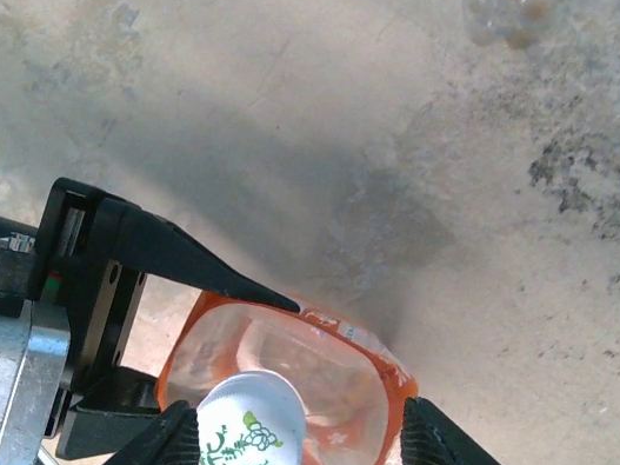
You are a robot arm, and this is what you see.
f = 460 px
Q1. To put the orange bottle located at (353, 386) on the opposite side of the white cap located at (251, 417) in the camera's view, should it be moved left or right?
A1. Left.

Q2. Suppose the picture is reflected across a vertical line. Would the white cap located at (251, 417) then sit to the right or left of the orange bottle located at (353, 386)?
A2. Right.

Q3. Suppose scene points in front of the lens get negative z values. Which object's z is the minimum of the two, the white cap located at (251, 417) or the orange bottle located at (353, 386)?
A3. The orange bottle.

